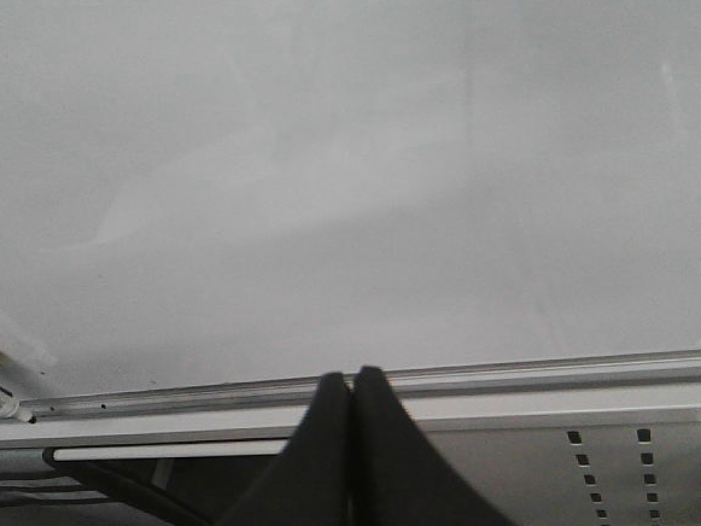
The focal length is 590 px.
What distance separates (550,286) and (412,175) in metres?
0.084

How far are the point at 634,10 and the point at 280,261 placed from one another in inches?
6.17

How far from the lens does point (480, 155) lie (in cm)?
19.7

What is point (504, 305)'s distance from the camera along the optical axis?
0.852ft

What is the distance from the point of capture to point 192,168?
0.216 metres

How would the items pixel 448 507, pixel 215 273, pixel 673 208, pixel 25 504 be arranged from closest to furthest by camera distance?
pixel 448 507
pixel 673 208
pixel 215 273
pixel 25 504

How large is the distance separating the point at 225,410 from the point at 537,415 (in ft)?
0.673

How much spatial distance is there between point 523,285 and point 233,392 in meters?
0.193

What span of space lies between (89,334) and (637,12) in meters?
0.298

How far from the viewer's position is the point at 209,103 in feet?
0.632

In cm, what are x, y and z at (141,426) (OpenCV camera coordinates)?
(-15.2, 11.9, 43.6)

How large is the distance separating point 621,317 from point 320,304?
133mm

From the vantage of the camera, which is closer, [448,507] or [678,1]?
[448,507]

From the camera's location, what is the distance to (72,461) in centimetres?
55.8

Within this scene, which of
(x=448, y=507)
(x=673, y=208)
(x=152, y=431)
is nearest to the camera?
(x=448, y=507)

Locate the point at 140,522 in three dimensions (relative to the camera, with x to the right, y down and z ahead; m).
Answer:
(-0.243, 0.301, 0.698)

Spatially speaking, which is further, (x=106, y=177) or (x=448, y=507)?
(x=106, y=177)

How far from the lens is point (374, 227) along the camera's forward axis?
229 mm

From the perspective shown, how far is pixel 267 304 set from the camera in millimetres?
280

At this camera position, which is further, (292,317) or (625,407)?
(625,407)

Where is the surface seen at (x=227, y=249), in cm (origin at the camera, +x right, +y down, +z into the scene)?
(-5.2, -0.6, 25.0)

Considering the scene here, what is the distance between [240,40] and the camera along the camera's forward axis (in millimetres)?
174

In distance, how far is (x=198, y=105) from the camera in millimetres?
194
